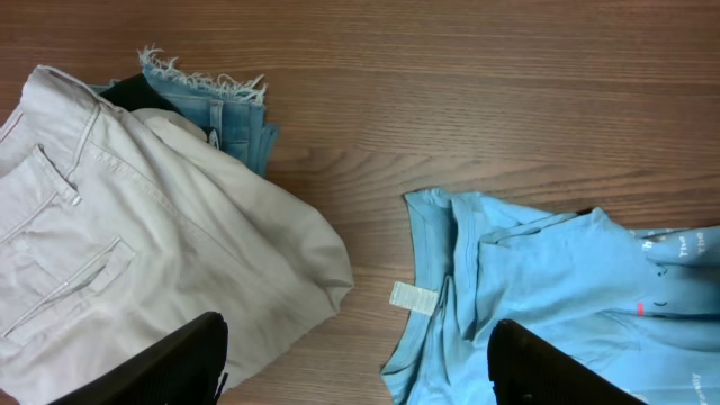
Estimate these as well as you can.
From the tips of the fingers, how far forward along the approach axis is the blue cloth at (609, 287)? Measure in inches. A rough figure will do. Say it as you would aloud. Answer: ten inches
The blue cloth at (609, 287) is on the left or the right of the end effector? Answer: right
